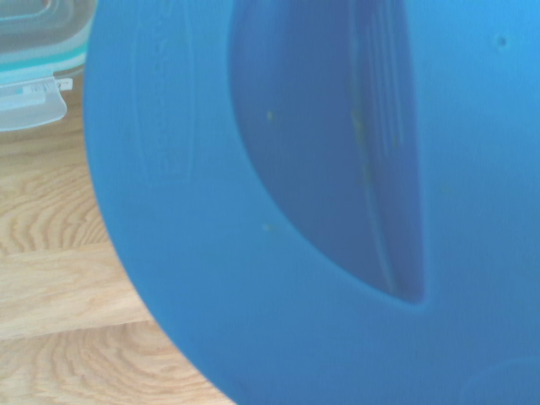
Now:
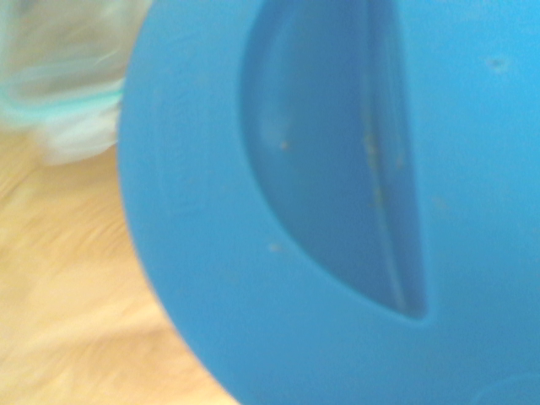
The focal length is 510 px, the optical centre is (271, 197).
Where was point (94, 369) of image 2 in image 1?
[58, 366]
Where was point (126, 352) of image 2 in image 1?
[96, 347]
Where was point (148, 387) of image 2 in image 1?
[121, 387]
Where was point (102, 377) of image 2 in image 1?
[67, 376]
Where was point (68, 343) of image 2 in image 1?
[25, 337]
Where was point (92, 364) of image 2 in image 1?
[54, 360]
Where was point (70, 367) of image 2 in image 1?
[28, 364]
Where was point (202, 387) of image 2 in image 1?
[184, 386]
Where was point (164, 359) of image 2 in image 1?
[141, 355]
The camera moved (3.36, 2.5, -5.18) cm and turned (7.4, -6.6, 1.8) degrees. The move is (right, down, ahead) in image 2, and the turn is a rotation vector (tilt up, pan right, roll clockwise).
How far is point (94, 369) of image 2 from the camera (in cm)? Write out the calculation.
Match in image 1: (58, 366)
Lens distortion: small
Without the rotation = (58, 366) rotated by (-7.4, 6.6, -1.8) degrees = (121, 440)
Shift in y = 440 − 369 = 71 px
Pixels from centre = 440 − 197 = 243 px
Depth = (focal length × move down − pixels from centre × move ahead) ÷ shift = (510 × 2.5 − 243 × (-5.18)) ÷ 71 = (1275 − (-1258.74)) ÷ 71 = 2533.74 ÷ 71 = 35.7 cm
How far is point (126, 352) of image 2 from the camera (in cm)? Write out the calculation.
Match in image 1: (96, 347)
Lens distortion: small
Without the rotation = (96, 347) rotated by (-7.4, 6.6, -1.8) degrees = (159, 420)
Shift in y = 420 − 352 = 68 px
Pixels from centre = 420 − 197 = 223 px
Depth = (focal length × move down − pixels from centre × move ahead) ÷ shift = (510 × 2.5 − 223 × (-5.18)) ÷ 68 = (1275 − (-1155.14)) ÷ 68 = 2430.14 ÷ 68 = 35.7 cm
